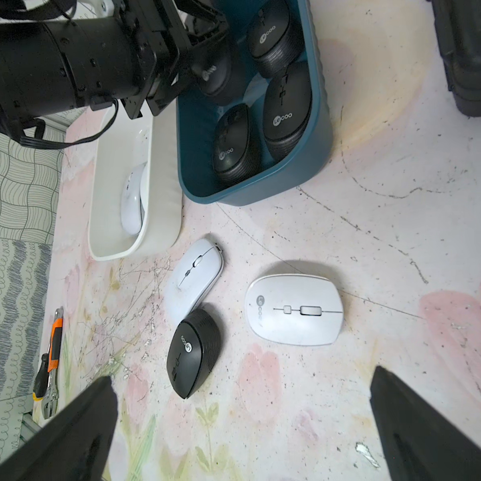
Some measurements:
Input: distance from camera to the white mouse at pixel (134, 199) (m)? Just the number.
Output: 0.427
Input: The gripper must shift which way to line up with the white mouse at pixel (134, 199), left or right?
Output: left
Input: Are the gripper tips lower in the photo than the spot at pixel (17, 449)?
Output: no
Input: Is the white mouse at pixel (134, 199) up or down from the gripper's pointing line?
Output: down
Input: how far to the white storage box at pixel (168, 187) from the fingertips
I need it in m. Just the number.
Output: 0.305
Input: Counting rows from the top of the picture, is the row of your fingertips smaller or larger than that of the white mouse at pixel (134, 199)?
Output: larger
